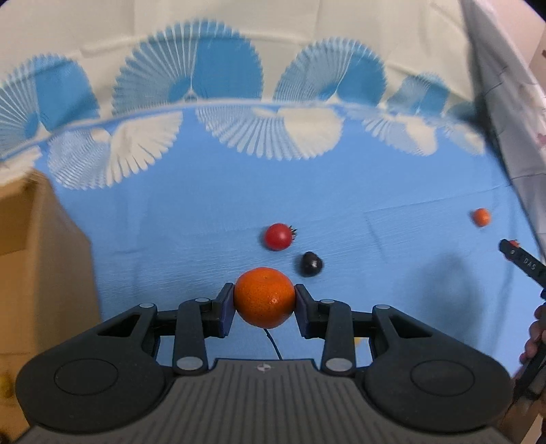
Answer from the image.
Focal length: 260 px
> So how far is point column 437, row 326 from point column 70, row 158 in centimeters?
61.8 cm
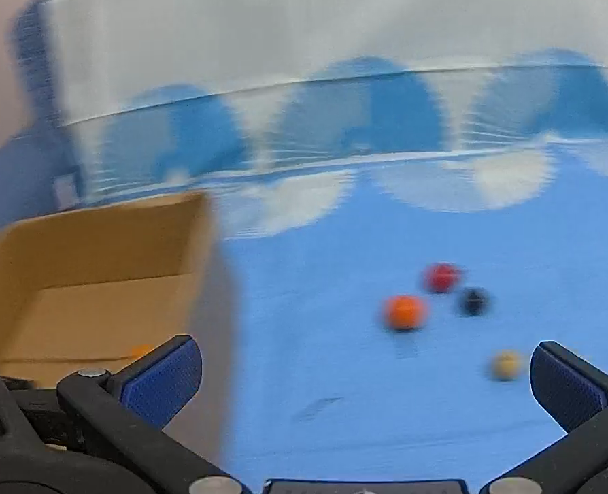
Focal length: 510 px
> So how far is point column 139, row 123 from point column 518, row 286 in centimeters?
60.5 cm
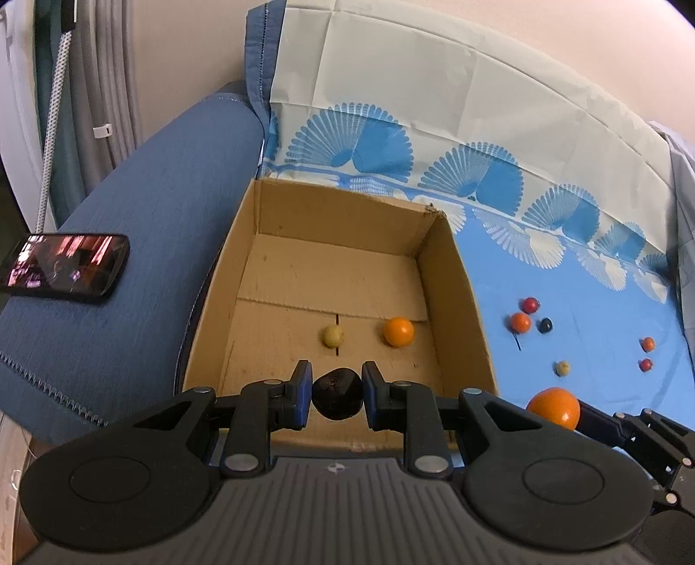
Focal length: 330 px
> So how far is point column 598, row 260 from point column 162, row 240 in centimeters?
101.9 cm
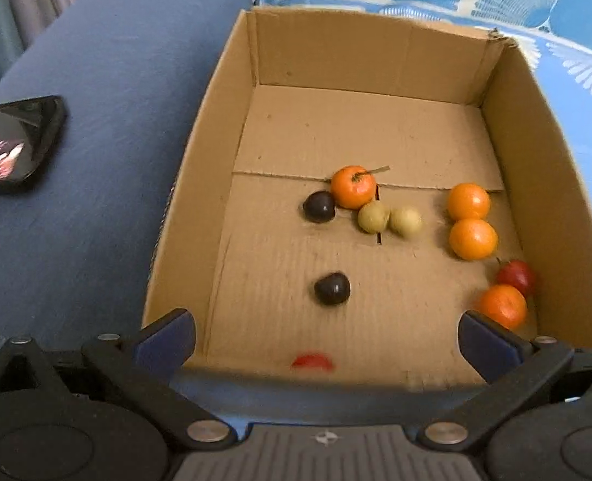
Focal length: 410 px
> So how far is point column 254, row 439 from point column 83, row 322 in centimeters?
21.0 cm
